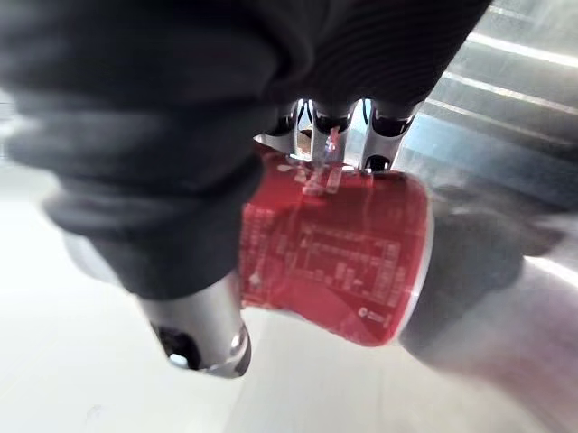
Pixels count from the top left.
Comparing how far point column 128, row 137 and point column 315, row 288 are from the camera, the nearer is point column 128, row 137.
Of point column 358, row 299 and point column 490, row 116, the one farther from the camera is point column 490, row 116.
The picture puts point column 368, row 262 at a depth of 9.6 cm.
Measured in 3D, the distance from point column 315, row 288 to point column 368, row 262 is 2.1 cm.
